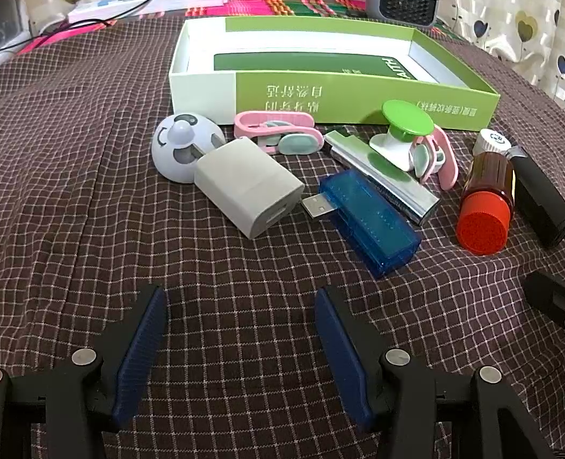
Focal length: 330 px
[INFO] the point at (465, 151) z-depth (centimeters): 20.5
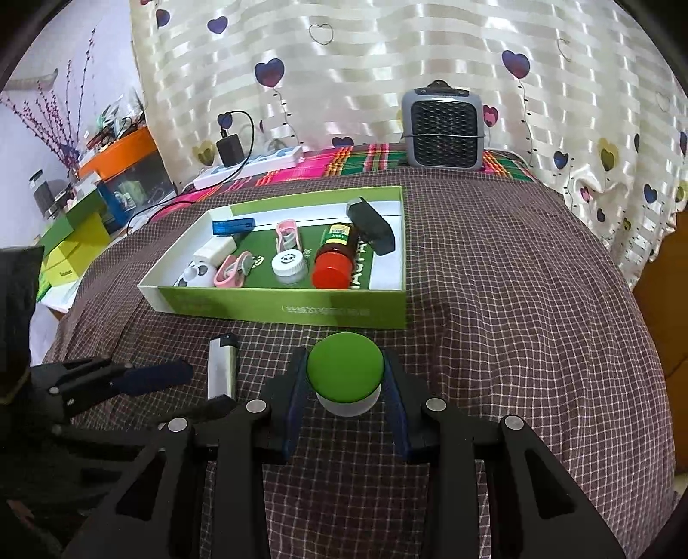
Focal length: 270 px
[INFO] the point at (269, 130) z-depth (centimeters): 49.9
